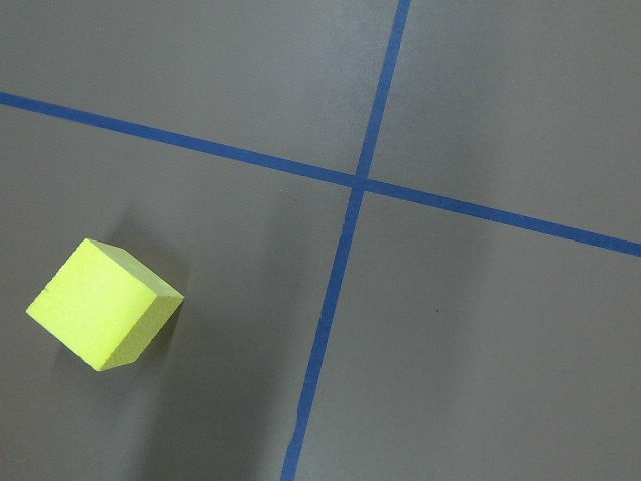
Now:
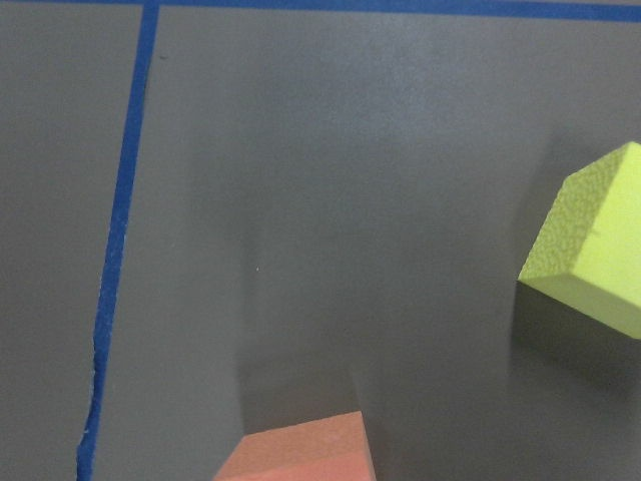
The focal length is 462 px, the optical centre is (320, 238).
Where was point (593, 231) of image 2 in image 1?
[48, 290]
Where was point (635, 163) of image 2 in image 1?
[86, 253]
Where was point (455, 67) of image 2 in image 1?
[81, 161]
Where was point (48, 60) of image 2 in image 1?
out of view
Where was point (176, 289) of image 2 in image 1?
out of view
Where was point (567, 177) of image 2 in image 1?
[127, 250]
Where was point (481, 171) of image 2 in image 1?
[77, 235]
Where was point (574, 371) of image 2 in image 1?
[99, 378]
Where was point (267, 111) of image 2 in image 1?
out of view
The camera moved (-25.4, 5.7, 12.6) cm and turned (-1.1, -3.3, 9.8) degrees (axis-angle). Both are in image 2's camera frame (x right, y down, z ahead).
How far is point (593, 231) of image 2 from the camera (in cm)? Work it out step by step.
In image 1: (48, 290)
Lens distortion: small
Without the rotation = (48, 290) rotated by (1.1, 3.3, -9.8) degrees = (95, 321)
Disparity in x = 95 - 593 = -498 px
Pixels from centre = 95 - 320 = -225 px
Depth = (focal length * move right - pixels from centre * move ahead) / disparity = (462 * (-25.4) - (-225) * 12.6) / (-498) = (-11734.8 - (-2835)) / (-498) = -8899.8 / (-498) = 17.9 cm
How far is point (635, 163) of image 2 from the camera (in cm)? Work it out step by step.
In image 1: (86, 253)
Lens distortion: small
Without the rotation = (86, 253) rotated by (1.1, 3.3, -9.8) degrees = (124, 280)
Disparity in x = 124 - 635 = -511 px
Pixels from centre = 124 - 320 = -196 px
Depth = (focal length * move right - pixels from centre * move ahead) / disparity = (462 * (-25.4) - (-196) * 12.6) / (-511) = (-11734.8 - (-2469.6)) / (-511) = -9265.2 / (-511) = 18.1 cm
